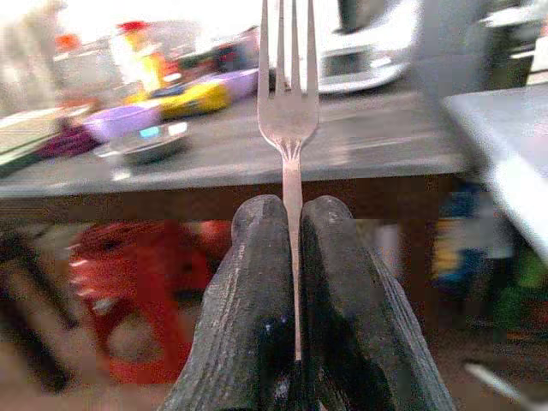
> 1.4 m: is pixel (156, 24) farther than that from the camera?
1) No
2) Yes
1
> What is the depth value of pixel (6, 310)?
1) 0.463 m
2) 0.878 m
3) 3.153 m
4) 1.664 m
2
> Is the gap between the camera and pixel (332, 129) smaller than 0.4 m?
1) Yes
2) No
2
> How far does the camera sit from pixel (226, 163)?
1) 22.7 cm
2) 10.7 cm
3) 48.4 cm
3
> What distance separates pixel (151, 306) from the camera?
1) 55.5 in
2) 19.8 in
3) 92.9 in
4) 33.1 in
4
